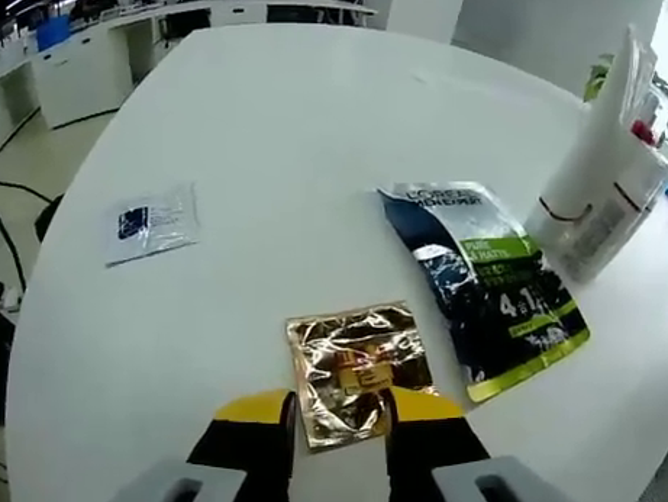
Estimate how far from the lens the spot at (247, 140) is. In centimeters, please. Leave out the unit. 24.6
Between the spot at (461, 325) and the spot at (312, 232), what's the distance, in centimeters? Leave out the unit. 10.1
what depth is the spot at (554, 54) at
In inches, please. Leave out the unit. 65.6
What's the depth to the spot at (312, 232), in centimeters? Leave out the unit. 18.4
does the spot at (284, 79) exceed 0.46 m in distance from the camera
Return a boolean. False
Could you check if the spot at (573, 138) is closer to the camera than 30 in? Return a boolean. True
